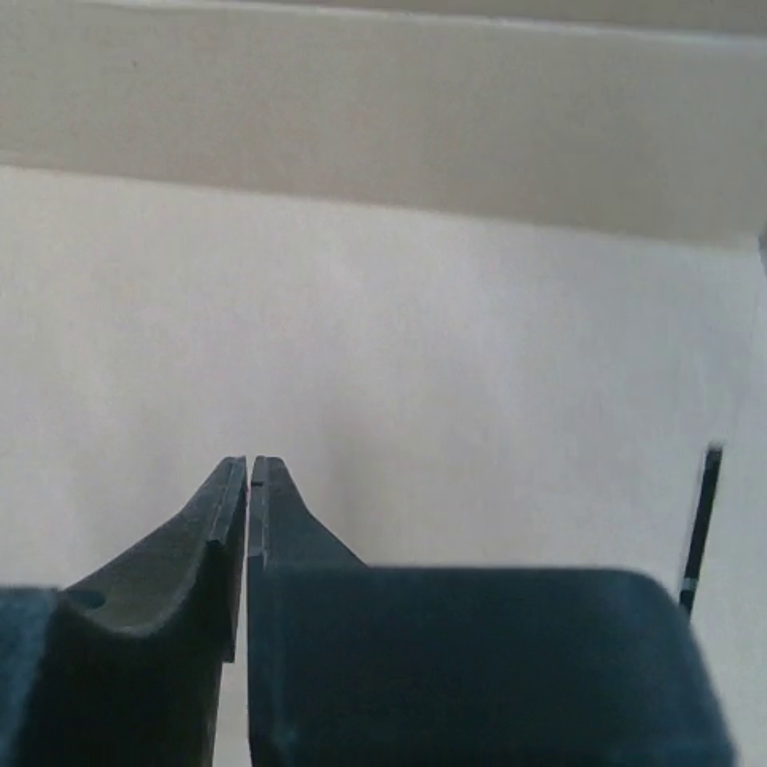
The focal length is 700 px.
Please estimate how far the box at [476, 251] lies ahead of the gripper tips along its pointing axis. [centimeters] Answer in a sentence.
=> The along-axis distance from the fingertips to the box at [476, 251] works out to 10.2 cm.
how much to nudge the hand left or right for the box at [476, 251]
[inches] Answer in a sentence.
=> Lining my fingers up with the box at [476, 251] takes a sideways move of 2.9 in right.
